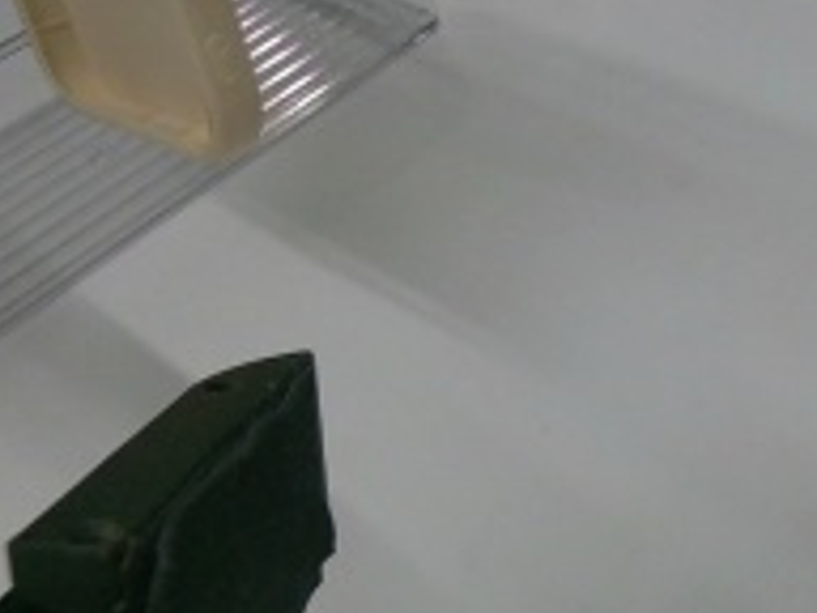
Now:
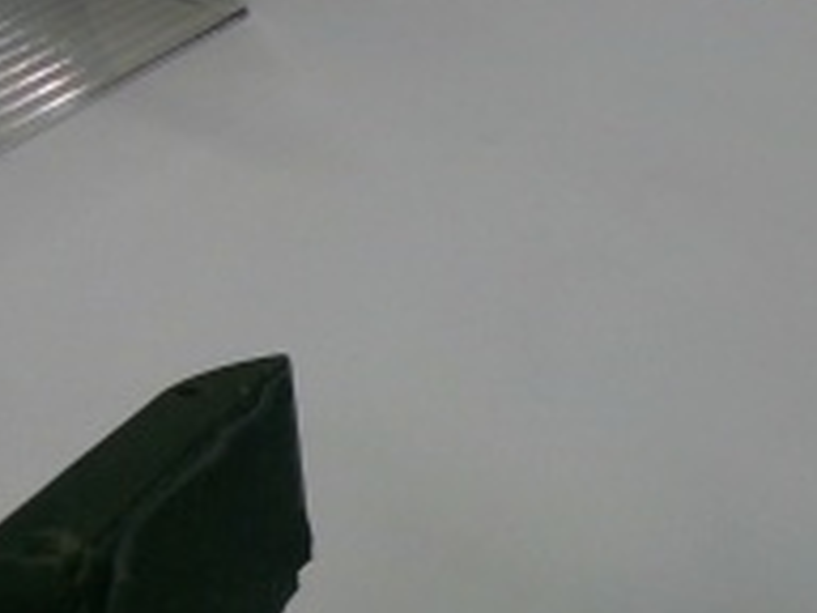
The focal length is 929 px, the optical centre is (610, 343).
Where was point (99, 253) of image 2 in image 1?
[320, 287]
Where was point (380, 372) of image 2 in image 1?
[574, 432]
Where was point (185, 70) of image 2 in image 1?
[389, 87]
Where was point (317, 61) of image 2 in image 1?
[512, 79]
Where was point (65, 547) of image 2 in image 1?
on the gripper
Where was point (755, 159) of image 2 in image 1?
out of view
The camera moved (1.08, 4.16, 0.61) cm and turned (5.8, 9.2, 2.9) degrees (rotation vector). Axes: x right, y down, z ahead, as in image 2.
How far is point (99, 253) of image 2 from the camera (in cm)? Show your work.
In image 1: (320, 287)
Lens distortion: small
Without the rotation = (320, 287) rotated by (-5.8, -9.2, -2.9) degrees = (146, 400)
Shift in y = 400 - 253 = 147 px
Pixels from centre = 400 - 343 = 57 px
Depth = (focal length * move down - pixels from centre * move ahead) / shift = (929 * 4.16 - 57 * 0.61) / 147 = (3864.64 - 34.77) / 147 = 3829.87 / 147 = 26.1 cm
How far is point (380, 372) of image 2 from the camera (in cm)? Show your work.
In image 1: (574, 432)
Lens distortion: small
Without the rotation = (574, 432) rotated by (-5.8, -9.2, -2.9) degrees = (428, 537)
Shift in y = 537 - 372 = 165 px
Pixels from centre = 537 - 343 = 194 px
Depth = (focal length * move down - pixels from centre * move ahead) / shift = (929 * 4.16 - 194 * 0.61) / 165 = (3864.64 - 118.34) / 165 = 3746.3 / 165 = 22.7 cm
